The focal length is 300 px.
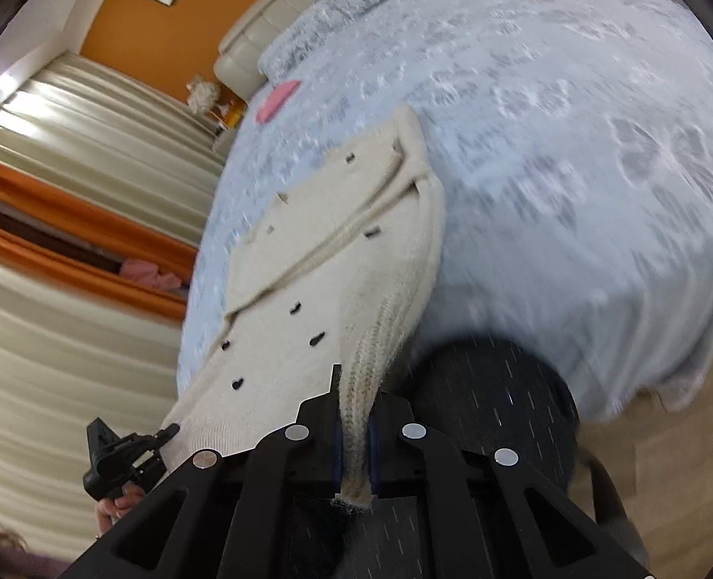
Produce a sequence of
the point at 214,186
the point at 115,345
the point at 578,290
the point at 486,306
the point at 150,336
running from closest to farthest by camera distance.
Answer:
1. the point at 578,290
2. the point at 486,306
3. the point at 115,345
4. the point at 150,336
5. the point at 214,186

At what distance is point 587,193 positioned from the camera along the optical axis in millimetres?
218

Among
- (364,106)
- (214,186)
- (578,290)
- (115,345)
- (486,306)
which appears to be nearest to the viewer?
(578,290)

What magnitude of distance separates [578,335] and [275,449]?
9.95 inches

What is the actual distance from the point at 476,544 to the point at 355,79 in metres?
0.88

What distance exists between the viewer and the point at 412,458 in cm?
7.1

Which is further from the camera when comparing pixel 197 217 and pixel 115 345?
pixel 197 217

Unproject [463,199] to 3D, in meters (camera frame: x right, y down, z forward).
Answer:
(0.124, -0.105, 0.320)

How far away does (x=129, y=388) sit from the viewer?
104.6 cm

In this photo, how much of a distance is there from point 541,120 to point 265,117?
108.8 centimetres

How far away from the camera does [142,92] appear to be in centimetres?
155.2

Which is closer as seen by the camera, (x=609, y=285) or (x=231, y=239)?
(x=609, y=285)

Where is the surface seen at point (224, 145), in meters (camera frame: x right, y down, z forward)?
(-1.017, -1.128, 1.963)

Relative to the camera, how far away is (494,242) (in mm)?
278

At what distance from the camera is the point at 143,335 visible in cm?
120.4

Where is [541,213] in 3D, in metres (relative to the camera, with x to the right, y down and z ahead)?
(0.184, -0.077, 0.249)

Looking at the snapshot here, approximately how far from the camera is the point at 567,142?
0.799 ft

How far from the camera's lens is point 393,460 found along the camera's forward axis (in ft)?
0.23

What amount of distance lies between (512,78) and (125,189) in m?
1.91

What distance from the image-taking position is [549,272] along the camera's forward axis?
0.756 ft

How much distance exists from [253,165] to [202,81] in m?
1.73

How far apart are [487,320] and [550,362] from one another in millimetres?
73

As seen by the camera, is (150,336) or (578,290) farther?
(150,336)
